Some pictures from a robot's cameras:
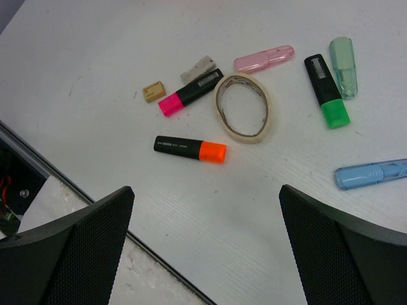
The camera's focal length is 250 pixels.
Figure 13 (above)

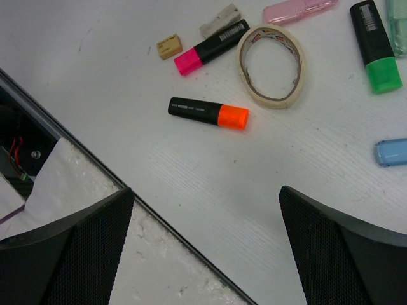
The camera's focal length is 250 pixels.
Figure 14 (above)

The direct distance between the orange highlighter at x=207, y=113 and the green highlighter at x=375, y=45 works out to 19.3 cm.
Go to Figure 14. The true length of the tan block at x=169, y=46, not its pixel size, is 3.6 cm.
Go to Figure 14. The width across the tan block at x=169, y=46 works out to 2.5 cm.
